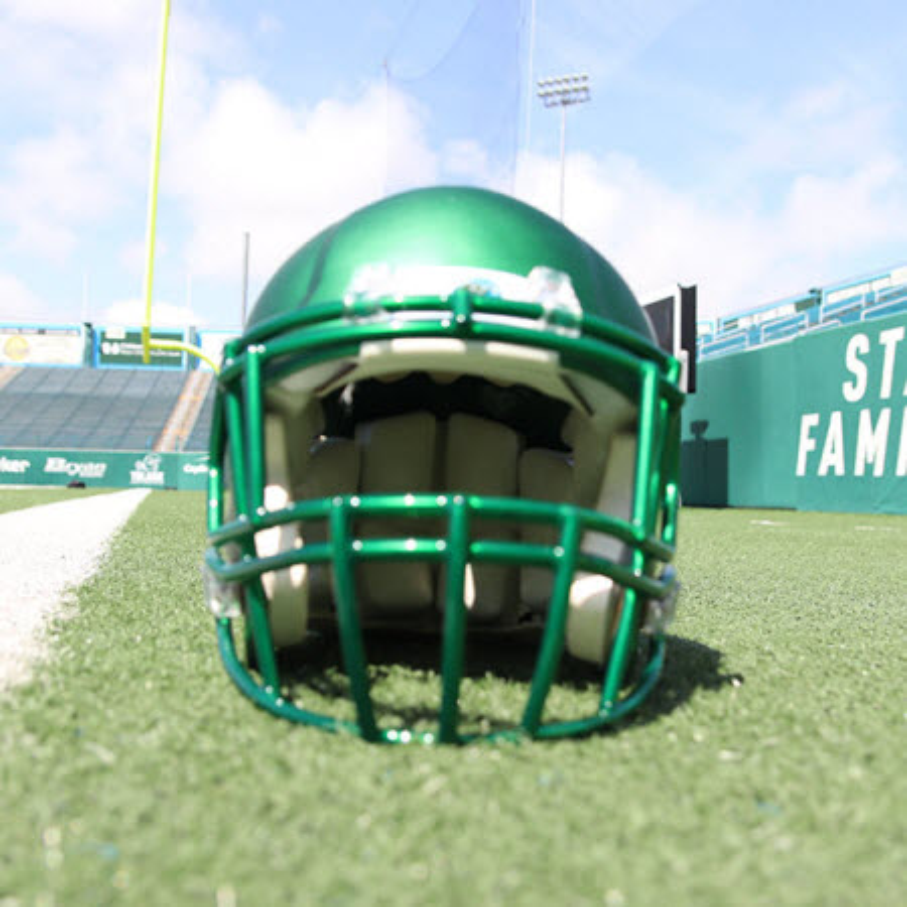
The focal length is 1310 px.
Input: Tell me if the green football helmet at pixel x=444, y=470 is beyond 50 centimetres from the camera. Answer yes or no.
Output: Yes
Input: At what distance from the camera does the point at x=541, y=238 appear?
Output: 64.2 centimetres
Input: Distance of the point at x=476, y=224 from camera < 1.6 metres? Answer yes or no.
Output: Yes
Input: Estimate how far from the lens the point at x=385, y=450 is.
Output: 67.3 centimetres
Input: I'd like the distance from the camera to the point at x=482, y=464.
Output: 67.3 centimetres
